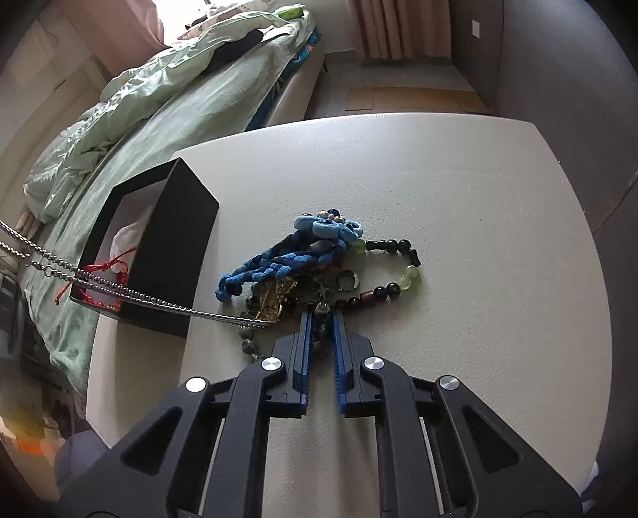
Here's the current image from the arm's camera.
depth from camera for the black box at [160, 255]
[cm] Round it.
around 13 cm
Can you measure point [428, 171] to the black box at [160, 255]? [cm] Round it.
around 19 cm
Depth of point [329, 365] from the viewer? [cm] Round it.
around 12 cm
